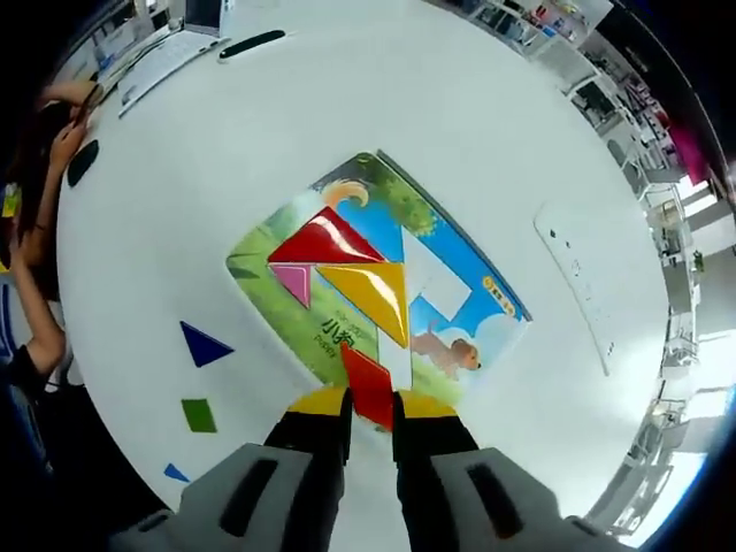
Query: If I'm looking through this camera, how far away is pixel x=204, y=313? [cm] Leave out the unit.
Result: 15.9
Query: From the camera, how far is pixel x=527, y=418? [cm] Leave out the unit.
Result: 18.5
Query: am i right that pixel x=255, y=102 is further from camera than pixel x=193, y=321
Reply YES or NO.
Result: YES
Query: Has pixel x=242, y=397 got more than 10 centimetres of space between it and the camera? Reply YES or NO.
Result: YES
Query: For this image, determine the depth of pixel x=316, y=382. [cm] Leave out the unit.
Result: 16.1
Query: Estimate how far pixel x=255, y=102 lies from pixel x=527, y=418 in the physical scene. [cm] Leave out the unit.
Result: 45.6
Query: Camera distance of pixel x=437, y=191? [cm] Leave out the unit.
Result: 20.8
